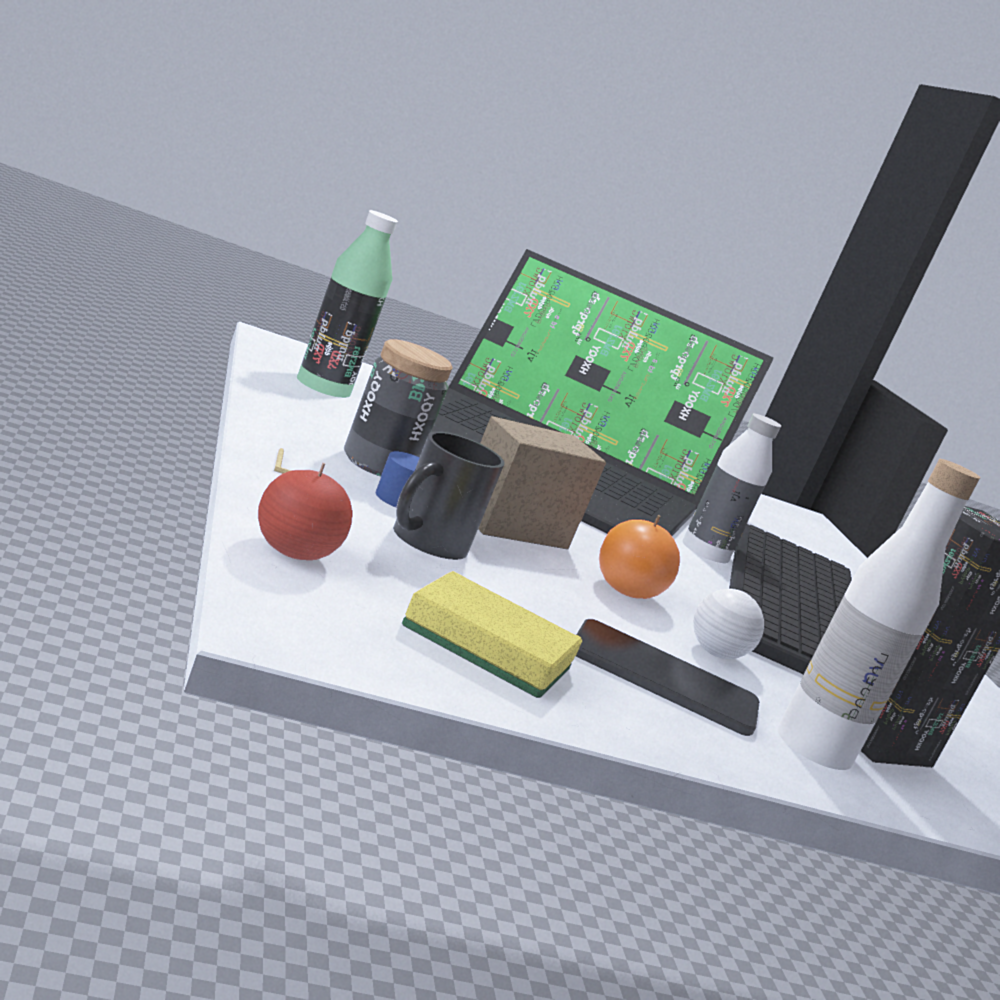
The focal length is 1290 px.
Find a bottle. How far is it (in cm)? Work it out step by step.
Location: (733, 492)
Endpoints: (703, 556), (767, 418)
Size in the image = sqrt((767 - 703)^2 + (556 - 418)^2) = 152 px
Physical size ≈ 15.3 cm
Depth = focal length * physical size / size in the image = 1290 * 15.3 / 152 = 129.8 cm
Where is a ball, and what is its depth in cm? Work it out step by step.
Location: (728, 623)
Endpoints: (693, 624), (763, 624)
Size in the image = 763 - 693 = 70 px
Physical size ≈ 5.5 cm
Depth = focal length * physical size / size in the image = 1290 * 5.5 / 70 = 101.4 cm
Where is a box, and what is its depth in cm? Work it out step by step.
Location: (539, 484)
Endpoints: (522, 541), (548, 430)
Size in the image = sqrt((548 - 522)^2 + (541 - 430)^2) = 114 px
Physical size ≈ 10.1 cm
Depth = focal length * physical size / size in the image = 1290 * 10.1 / 114 = 114.3 cm
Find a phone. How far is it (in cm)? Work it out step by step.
Location: (668, 677)
Endpoints: (577, 634), (757, 718)
Size in the image = sqrt((757 - 577)^2 + (718 - 634)^2) = 199 px
Physical size ≈ 14.5 cm
Depth = focal length * physical size / size in the image = 1290 * 14.5 / 199 = 94.0 cm
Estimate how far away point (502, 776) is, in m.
2.181
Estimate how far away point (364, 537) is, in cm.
100.3
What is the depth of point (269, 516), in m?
0.888
